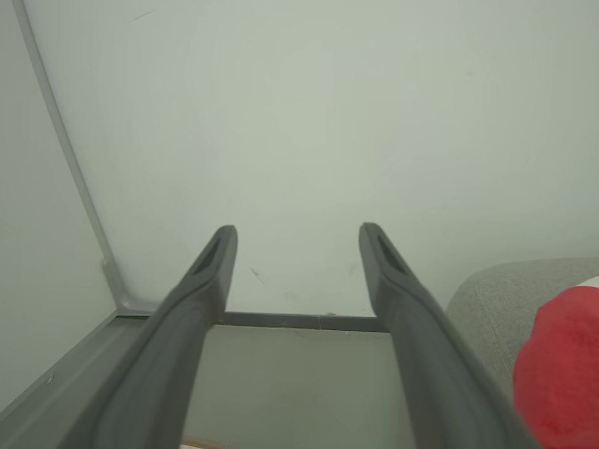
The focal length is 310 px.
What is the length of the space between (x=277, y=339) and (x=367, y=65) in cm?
69.6

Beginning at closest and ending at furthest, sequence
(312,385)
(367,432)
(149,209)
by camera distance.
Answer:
(367,432)
(312,385)
(149,209)

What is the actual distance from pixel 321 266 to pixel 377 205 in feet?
0.69

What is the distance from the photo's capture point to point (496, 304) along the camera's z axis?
14.96 inches

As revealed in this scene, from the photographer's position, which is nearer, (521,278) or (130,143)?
(521,278)

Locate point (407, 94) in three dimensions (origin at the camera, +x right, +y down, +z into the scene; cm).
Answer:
(20.2, -24.4, 61.4)

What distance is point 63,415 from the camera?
659 millimetres

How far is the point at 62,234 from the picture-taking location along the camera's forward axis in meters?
0.79

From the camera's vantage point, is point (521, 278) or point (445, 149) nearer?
point (521, 278)

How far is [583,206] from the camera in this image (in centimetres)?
61.6

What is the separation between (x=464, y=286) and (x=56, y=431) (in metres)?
0.89

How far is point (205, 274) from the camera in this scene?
0.276 ft

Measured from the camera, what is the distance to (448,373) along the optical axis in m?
0.06

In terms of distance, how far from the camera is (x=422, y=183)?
66.8 centimetres

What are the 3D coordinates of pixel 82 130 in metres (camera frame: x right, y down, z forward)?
(-0.576, -0.251, 0.801)

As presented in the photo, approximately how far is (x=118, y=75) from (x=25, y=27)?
266 millimetres

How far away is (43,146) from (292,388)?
86.9 centimetres

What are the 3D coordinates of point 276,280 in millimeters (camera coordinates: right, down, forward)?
(-63, 155, 845)

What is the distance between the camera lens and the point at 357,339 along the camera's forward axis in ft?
2.70

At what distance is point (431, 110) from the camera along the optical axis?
0.61 metres

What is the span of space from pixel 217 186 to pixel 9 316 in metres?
0.56

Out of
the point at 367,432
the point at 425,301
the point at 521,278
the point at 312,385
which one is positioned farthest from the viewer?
the point at 312,385

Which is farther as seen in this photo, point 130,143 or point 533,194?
point 130,143
